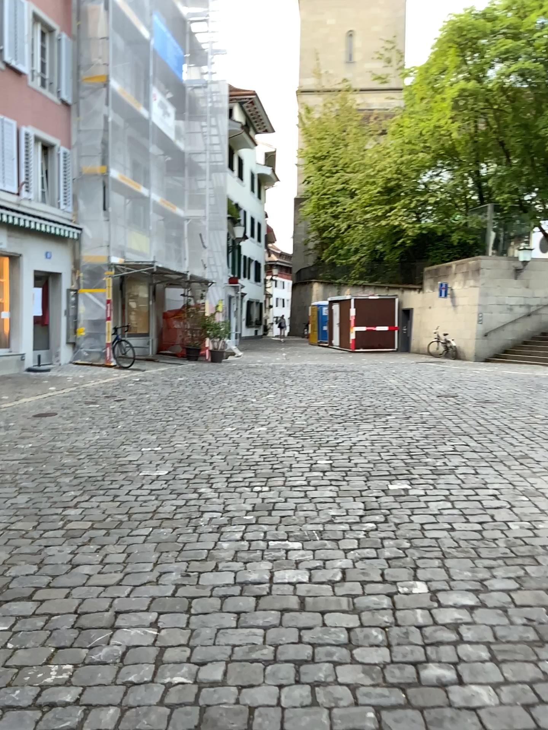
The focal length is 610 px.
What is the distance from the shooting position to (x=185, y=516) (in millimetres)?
3797

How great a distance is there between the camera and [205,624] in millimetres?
2490

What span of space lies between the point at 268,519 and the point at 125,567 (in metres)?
0.97

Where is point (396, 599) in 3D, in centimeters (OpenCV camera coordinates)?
(53, 104, 266)

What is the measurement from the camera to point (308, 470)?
482 cm

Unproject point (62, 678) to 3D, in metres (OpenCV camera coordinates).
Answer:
(-0.76, 1.13, 2.17)

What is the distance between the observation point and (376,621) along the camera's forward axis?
8.14ft

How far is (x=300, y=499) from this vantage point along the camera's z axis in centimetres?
411

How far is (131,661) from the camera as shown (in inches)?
88.5

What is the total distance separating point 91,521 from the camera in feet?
12.3

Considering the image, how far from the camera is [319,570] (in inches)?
117

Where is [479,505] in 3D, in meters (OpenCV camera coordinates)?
(1.30, 0.91, 3.87)

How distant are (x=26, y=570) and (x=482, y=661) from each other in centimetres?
221

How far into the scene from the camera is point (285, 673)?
2.16 metres

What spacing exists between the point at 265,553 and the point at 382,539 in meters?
0.66
